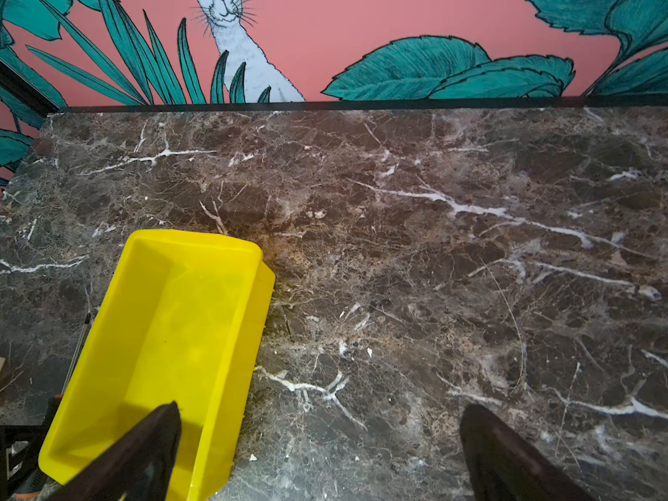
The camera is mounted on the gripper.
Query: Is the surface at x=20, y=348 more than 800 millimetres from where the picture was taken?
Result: no
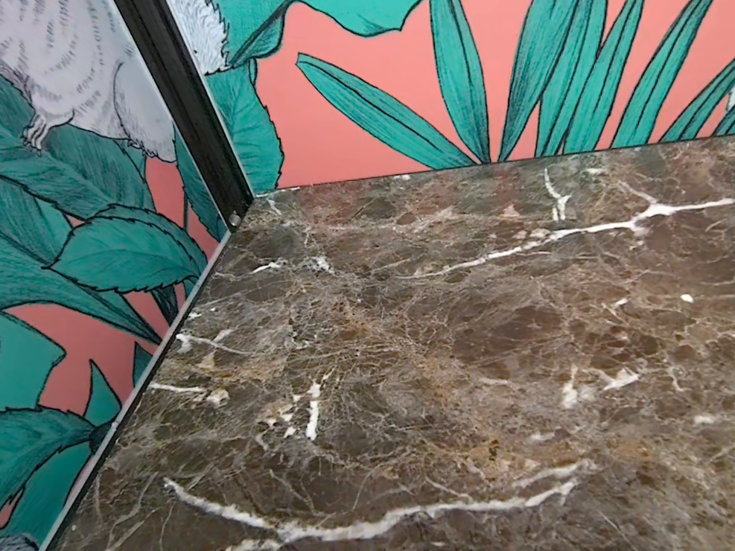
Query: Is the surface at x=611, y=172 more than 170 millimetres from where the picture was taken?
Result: yes
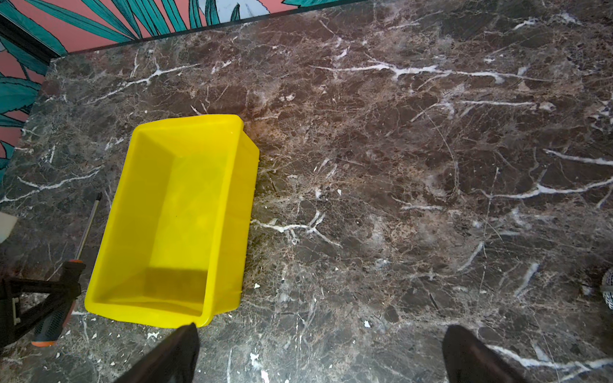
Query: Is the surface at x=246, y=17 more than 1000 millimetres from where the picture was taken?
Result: no
